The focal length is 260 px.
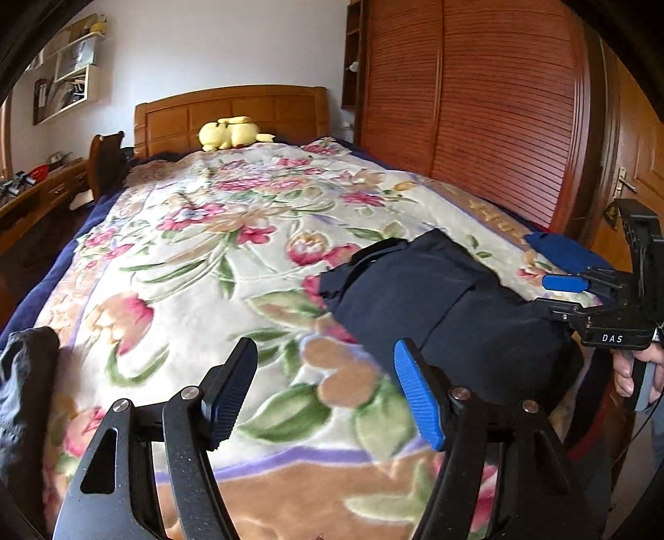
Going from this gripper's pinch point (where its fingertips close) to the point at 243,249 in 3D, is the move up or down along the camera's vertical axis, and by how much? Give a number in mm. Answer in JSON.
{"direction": "up", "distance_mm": 91}

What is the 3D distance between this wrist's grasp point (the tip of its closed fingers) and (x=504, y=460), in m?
0.101

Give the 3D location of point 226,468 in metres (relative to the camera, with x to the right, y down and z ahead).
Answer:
(-0.086, 0.166, 0.165)

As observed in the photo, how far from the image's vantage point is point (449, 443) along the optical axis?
0.058 metres

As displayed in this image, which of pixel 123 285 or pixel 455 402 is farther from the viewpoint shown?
pixel 123 285

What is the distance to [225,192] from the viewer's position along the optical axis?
30.84 inches

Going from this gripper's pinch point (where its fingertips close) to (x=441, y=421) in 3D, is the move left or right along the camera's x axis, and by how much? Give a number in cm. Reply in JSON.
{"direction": "right", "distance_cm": 3.6}

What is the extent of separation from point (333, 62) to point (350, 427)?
2.156 metres

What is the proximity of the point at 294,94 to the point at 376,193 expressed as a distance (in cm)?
130.1

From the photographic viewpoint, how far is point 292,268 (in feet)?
1.414

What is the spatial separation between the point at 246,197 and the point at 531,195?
3.100ft

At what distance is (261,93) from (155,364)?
1.787 meters

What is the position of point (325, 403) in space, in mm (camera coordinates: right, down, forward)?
(1, 124, 232)

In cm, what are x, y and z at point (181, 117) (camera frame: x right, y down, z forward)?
(-92.8, -103.9, 122.3)

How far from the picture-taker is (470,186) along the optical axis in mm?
866

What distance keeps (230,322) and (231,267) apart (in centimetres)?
13.8

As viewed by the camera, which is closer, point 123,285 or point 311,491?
point 311,491

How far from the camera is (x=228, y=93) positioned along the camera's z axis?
1.292m

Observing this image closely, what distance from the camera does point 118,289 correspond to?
1.148 feet

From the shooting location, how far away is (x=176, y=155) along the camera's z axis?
1.216 m

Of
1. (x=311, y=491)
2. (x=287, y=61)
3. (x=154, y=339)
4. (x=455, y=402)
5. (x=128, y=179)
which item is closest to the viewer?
(x=455, y=402)

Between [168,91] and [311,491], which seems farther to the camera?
[168,91]

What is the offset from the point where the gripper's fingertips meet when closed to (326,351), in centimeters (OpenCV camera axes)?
(0.2, 5.0, 15.9)

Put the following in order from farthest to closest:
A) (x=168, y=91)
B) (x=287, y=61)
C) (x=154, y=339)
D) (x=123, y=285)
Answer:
(x=287, y=61) > (x=168, y=91) > (x=123, y=285) > (x=154, y=339)

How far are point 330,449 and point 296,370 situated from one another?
9.7 centimetres

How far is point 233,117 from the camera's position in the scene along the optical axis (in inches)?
53.96

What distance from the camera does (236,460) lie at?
17.4 cm
